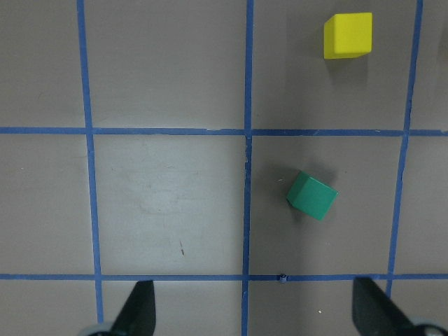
Width-wise, the green cube at (312, 195) comes in at 2.6 in.
Along the camera's viewing axis, the yellow cube at (348, 35) is 16.6 in out.
